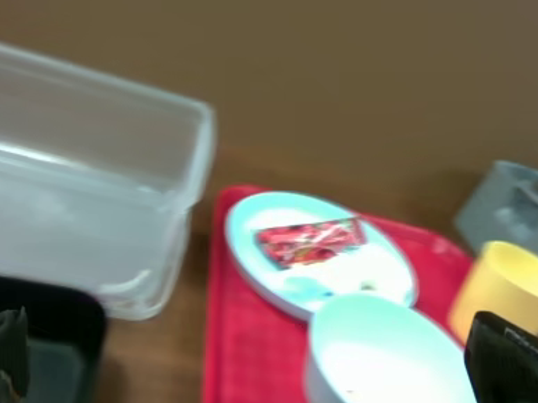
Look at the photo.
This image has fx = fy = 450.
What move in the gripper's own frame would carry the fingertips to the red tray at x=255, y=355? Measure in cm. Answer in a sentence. Move 0.3 cm right, 18.4 cm down and 16.0 cm forward.
